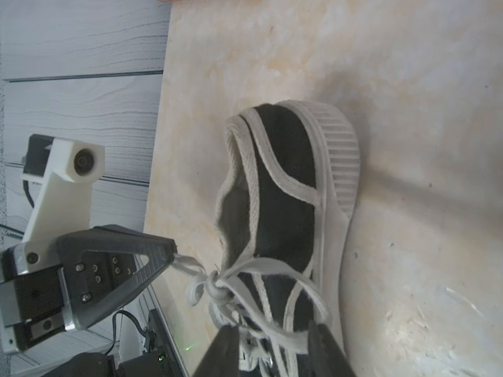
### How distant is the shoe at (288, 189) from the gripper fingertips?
Looks like 6.4 cm.

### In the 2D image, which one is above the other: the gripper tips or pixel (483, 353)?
The gripper tips appear above pixel (483, 353) in the 2D image.

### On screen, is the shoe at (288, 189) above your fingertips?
Yes.

